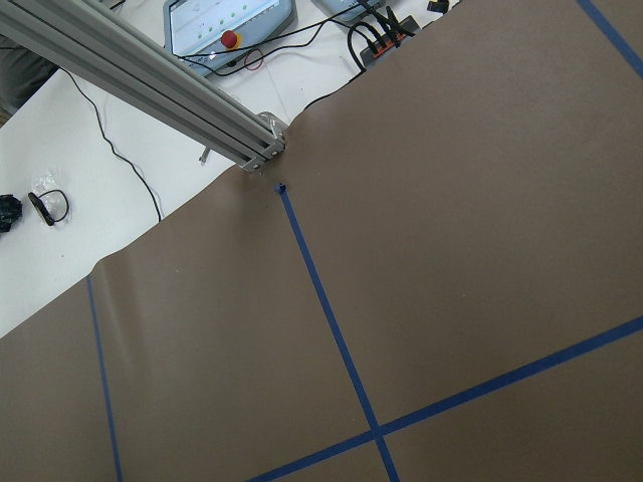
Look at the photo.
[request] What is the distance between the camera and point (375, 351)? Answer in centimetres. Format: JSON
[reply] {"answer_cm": 51.2}
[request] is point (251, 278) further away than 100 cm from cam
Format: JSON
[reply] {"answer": false}
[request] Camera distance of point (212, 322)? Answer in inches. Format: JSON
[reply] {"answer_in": 25.0}
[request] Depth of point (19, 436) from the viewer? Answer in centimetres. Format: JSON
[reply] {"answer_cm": 79.4}
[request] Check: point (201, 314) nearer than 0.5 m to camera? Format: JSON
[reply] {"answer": false}
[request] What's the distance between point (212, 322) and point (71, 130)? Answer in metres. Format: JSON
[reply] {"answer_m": 0.751}
